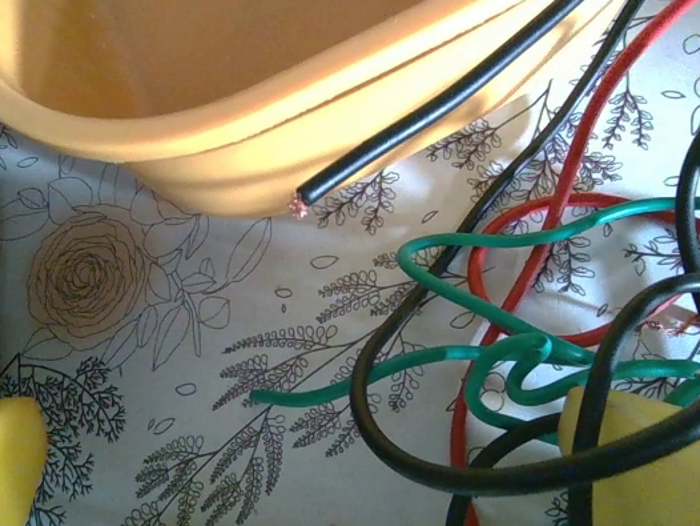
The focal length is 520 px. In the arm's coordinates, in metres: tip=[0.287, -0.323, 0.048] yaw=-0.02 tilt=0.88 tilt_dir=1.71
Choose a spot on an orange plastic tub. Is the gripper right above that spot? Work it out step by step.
Orange plastic tub: pixel (210, 49)
Going straight down, the gripper lands at: (325, 426)
Error right in the picture ≈ -0.030 m
Error up in the picture ≈ 0.111 m
Picture right, in the arm's axes = (cos(yaw), sin(yaw)) = (cos(-0.02), sin(-0.02)) = (1.000, -0.020)
Picture up, in the arm's axes = (-sin(yaw), cos(yaw)) = (0.020, 1.000)
Move = error right × picture right + error up × picture up = -0.030 × (1.000, -0.020) + 0.111 × (0.020, 1.000) = (-0.028, 0.112) m
New position = tip + move = (0.287, -0.323) + (-0.028, 0.112) = (0.259, -0.211) m
Length of the move = √((-0.028)² + 0.112²) = 0.115 m
Lined up (within 0.02 m)? 0.115 ≥ 0.02, so no
